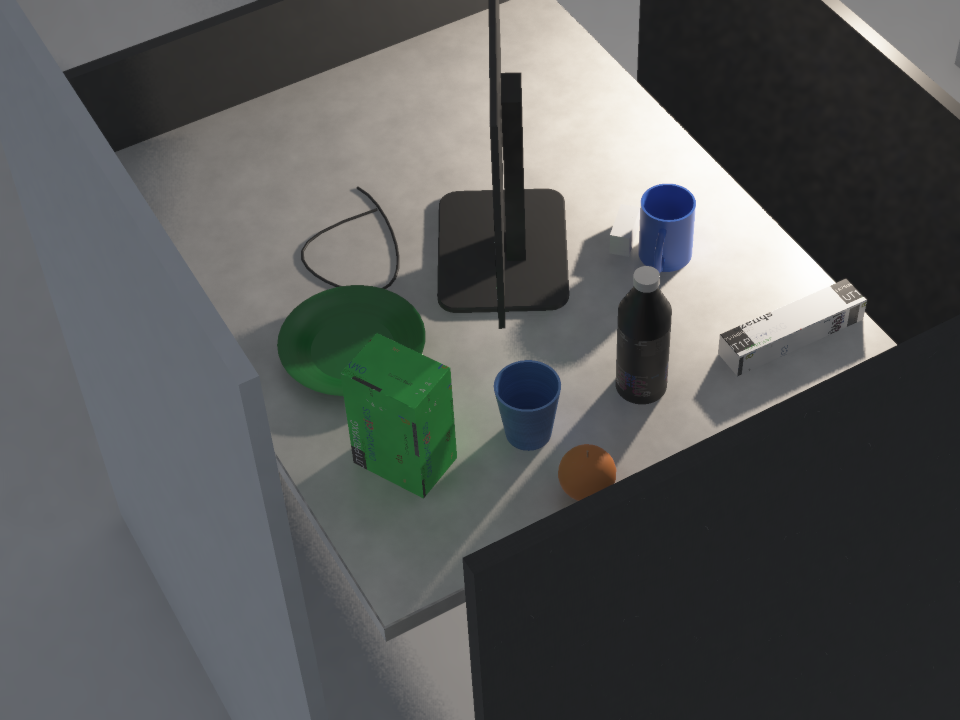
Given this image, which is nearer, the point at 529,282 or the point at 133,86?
the point at 529,282

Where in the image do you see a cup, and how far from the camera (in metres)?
(527,402), 2.128 metres

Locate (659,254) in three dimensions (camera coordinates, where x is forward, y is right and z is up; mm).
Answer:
(2226, 226, 133)

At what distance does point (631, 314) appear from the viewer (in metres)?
2.05

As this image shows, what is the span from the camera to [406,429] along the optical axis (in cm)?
198.3

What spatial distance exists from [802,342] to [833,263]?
0.48 metres

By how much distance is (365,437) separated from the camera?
2.05 meters

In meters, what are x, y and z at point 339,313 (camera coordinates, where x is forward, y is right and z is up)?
(2.259, -0.180, 0.060)

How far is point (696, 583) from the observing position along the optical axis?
169.1 centimetres

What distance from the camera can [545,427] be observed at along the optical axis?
6.820 feet

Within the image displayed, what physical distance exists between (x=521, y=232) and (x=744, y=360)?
33.4cm

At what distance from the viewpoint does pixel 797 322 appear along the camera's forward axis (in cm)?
218.0

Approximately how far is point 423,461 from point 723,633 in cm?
42.0

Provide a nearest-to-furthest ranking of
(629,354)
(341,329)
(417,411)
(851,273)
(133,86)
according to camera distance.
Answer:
1. (417,411)
2. (629,354)
3. (341,329)
4. (133,86)
5. (851,273)

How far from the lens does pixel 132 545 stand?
118.27 inches

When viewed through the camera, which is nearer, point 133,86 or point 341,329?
point 341,329

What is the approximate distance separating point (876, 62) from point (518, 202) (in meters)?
0.53

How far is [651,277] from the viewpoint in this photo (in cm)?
202.3
